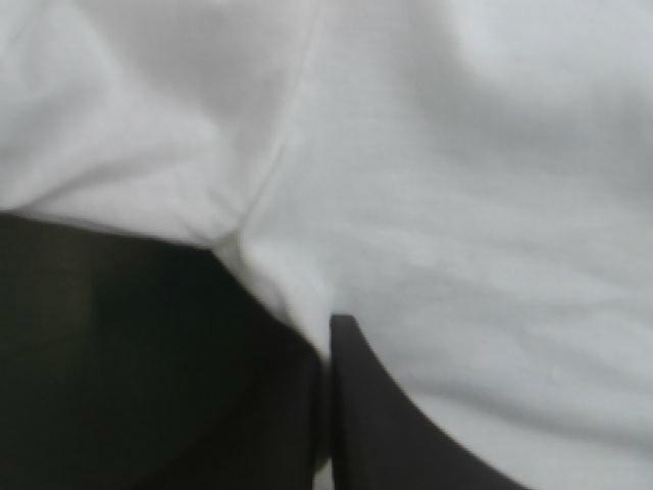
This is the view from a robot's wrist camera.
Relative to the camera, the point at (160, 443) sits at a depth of 12.5 centimetres.
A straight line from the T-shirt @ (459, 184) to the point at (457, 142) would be 1.0 centimetres long.
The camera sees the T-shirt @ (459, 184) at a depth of 11.6 centimetres.
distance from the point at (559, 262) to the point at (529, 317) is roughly 1.5 centimetres
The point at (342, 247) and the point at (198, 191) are 3.5 centimetres apart.
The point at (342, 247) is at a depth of 11.6 centimetres.
